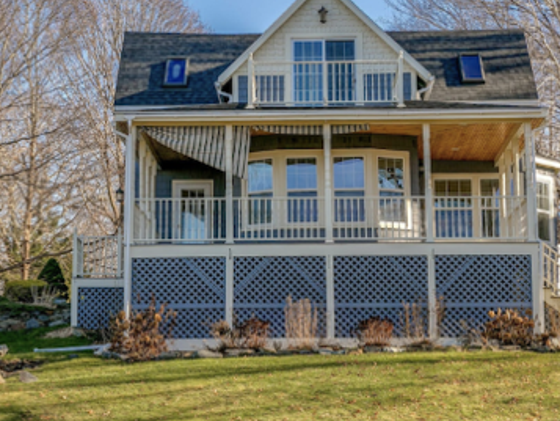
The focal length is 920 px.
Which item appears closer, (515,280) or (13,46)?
(515,280)

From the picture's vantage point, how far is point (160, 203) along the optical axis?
20988mm

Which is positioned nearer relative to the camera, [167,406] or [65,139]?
[167,406]

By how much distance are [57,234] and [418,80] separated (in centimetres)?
1975

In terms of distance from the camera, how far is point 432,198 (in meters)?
18.0

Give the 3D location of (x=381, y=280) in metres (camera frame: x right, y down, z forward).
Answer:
(1.97, 1.34, 18.20)

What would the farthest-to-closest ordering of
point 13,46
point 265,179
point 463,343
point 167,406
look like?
1. point 13,46
2. point 265,179
3. point 463,343
4. point 167,406

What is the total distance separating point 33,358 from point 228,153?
213 inches

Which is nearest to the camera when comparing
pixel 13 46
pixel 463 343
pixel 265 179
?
pixel 463 343

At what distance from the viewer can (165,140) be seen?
18624 mm

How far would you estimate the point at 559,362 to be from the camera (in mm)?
15409

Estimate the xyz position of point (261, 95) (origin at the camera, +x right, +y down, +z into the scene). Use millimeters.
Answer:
(-405, -2482, 19723)

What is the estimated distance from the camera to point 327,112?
1812cm

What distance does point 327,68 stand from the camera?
64.4 feet

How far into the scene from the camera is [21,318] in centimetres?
2281

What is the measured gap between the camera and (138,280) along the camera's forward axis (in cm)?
1808

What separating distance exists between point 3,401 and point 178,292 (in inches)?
212

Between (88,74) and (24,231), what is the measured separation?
20.1 feet

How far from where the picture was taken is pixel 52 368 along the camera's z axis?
1579 centimetres

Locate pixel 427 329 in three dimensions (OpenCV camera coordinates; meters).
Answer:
(2.81, 2.25, 18.08)

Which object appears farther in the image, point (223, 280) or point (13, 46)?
point (13, 46)

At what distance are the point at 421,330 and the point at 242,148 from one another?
4.97 metres

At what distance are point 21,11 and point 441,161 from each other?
17.4 metres
